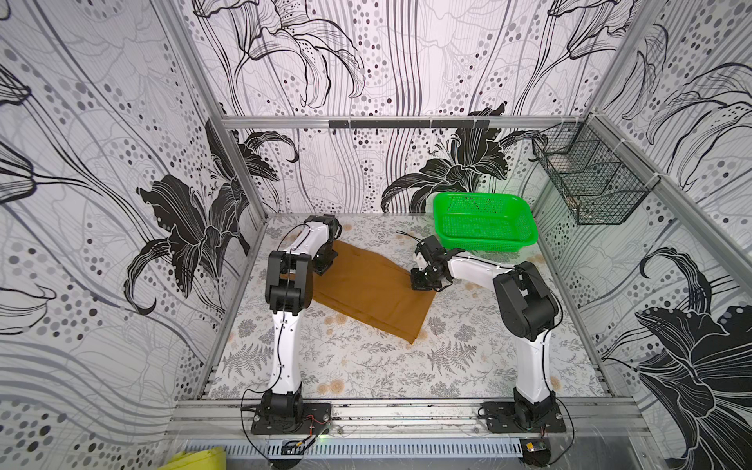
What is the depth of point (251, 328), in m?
0.920
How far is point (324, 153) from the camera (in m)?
1.052
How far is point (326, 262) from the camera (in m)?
0.947
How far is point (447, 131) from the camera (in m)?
0.991
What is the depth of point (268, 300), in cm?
64.0
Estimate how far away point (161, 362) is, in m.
0.730
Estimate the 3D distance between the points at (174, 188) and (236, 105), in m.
0.341
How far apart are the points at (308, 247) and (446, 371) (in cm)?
53.5
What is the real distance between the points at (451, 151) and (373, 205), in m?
0.393
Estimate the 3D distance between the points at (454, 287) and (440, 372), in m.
0.295
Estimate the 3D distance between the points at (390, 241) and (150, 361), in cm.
80.2
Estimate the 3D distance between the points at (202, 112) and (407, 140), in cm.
65.4
